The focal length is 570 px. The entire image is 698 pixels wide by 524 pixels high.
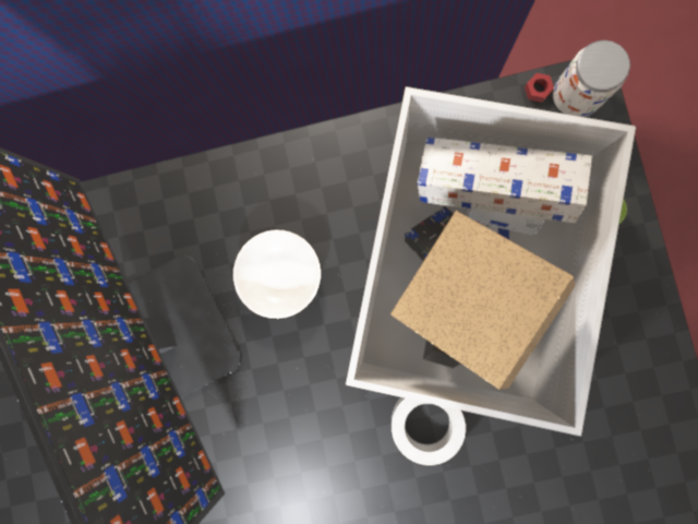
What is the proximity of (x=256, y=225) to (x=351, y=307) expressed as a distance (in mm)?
217

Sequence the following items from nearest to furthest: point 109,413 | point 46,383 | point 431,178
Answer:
point 46,383 → point 109,413 → point 431,178

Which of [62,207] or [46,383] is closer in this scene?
[46,383]

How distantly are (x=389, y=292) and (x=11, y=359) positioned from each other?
57.0 centimetres

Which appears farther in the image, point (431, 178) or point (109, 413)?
point (431, 178)

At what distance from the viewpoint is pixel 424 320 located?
70.9 centimetres

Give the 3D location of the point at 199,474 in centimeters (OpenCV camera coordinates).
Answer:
(-20.9, 29.6, 79.1)

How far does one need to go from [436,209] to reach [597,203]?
258 millimetres

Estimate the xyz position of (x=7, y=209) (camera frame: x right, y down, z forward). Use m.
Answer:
(-0.398, -0.062, 0.660)

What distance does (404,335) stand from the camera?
3.107 feet

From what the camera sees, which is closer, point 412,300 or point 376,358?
point 412,300

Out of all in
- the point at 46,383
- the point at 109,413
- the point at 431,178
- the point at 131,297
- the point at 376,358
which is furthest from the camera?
the point at 376,358

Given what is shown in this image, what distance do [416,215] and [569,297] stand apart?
27.9 centimetres

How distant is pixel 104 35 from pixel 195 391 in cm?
66.2

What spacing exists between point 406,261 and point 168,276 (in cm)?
40.9

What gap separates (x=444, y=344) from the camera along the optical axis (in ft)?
2.277

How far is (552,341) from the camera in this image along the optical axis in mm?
878

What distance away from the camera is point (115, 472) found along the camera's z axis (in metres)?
0.610

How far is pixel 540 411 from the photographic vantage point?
2.627ft

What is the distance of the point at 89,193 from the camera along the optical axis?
100.9 cm

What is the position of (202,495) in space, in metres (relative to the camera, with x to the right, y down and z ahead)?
(-0.199, 0.316, 0.770)

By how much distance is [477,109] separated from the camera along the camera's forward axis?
0.762m

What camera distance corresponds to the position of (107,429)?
0.635 meters
